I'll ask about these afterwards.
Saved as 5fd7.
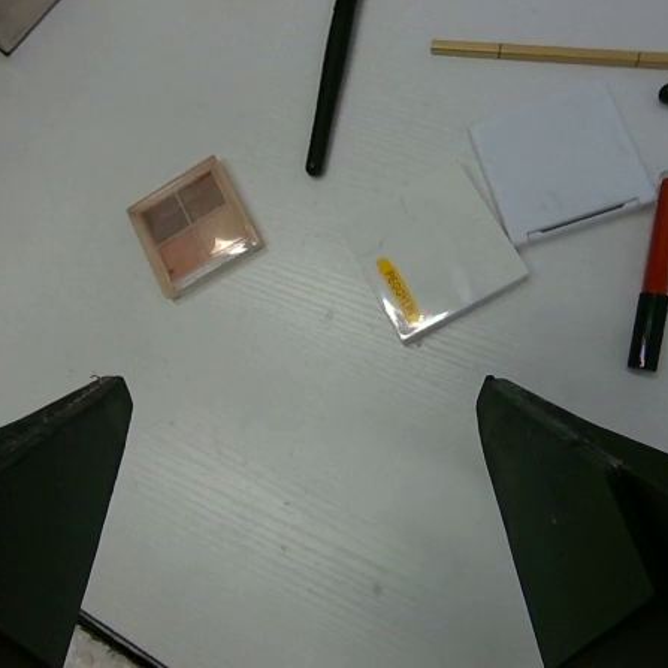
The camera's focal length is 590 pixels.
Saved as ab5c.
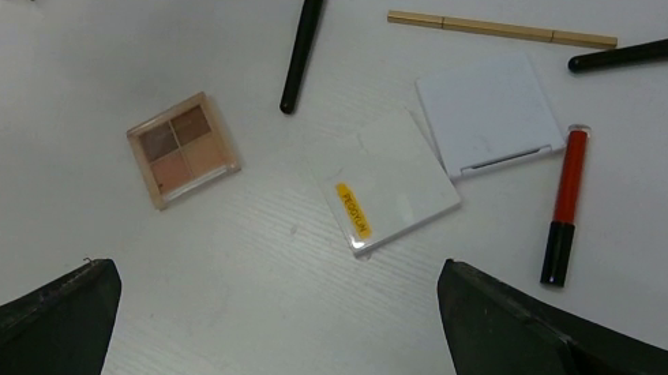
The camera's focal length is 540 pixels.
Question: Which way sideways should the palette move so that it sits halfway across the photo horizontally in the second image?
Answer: Right.

